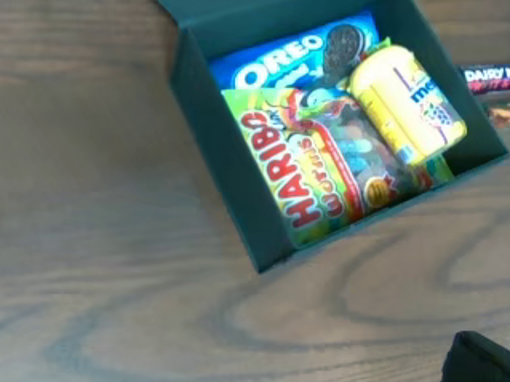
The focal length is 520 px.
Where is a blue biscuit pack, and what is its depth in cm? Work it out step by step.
Pixel: (309, 59)
Opposite edges: (289, 36), (306, 88)
Size in the image = √((306 - 289)² + (88 - 36)²) = 55 px
Real size ≈ 4.9 cm
Distance from the camera = focal length × real size / size in the image = 520 × 4.9 / 55 = 46.3 cm
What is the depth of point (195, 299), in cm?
38.8
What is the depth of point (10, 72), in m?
0.423
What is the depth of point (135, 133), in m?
0.425
